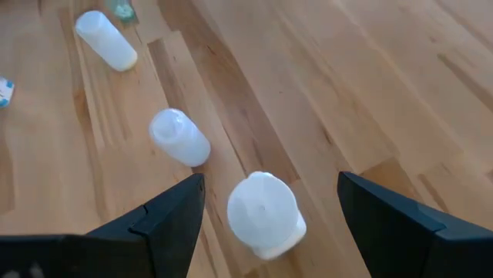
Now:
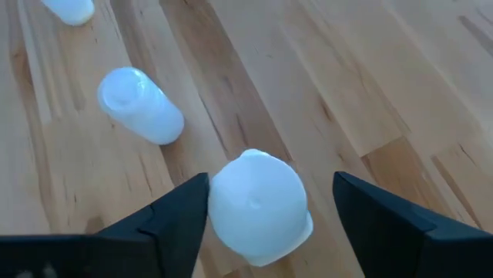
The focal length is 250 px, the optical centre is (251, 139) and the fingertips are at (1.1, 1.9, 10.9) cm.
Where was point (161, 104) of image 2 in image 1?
[194, 135]
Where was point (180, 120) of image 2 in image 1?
[208, 146]
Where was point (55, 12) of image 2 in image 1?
[107, 61]
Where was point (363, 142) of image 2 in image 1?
[359, 162]
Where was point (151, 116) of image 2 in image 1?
[187, 145]
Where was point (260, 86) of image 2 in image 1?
[272, 118]
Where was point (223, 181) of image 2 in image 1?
[237, 194]
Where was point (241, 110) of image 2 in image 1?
[257, 138]
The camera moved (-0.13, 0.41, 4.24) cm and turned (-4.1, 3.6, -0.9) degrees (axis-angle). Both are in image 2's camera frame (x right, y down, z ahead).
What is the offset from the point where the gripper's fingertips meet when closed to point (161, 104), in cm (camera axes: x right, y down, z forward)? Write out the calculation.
In image 1: (194, 135)
Lens distortion: small, but the parallax is too slight for a reliable depth
Depth by eye ≈ 16.2 cm
Right of the camera = (x - centre x) × depth / focal length = (161 - 251) × 16.2 / 250 = -5.8 cm
Down from the camera = (y - centre y) × depth / focal length = (104 - 139) × 16.2 / 250 = -2.3 cm
Offset = (right, down, depth) - fingertips = (-5.8, -2.3, 16.2) - (1.1, 1.9, 10.9) = (-6.9, -4.2, 5.3) cm
Is that point where the fingertips would close? no
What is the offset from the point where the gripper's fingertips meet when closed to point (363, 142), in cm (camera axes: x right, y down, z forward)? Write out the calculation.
In image 1: (359, 162)
Lens distortion: small
Without the rotation = (359, 162) rotated by (4.1, -3.6, 0.9) degrees = (340, 145)
Shift in x = 340 - 363 = -23 px
Pixels from centre = 340 - 251 = 89 px
Depth = (focal length × move right - pixels from centre × move ahead) / shift = (250 × (-0.13) - 89 × 4.24) / (-23) = (-32.5 - 377.36) / (-23) = -409.86 / (-23) = 17.8 cm
Right of the camera = (x - centre x) × depth / focal length = (363 - 251) × 17.8 / 250 = 8.0 cm
Down from the camera = (y - centre y) × depth / focal length = (142 - 139) × 17.8 / 250 = 0.2 cm
Offset = (right, down, depth) - fingertips = (8.0, 0.2, 17.8) - (1.1, 1.9, 10.9) = (6.9, -1.7, 6.9) cm
Is that point where the fingertips would close? no
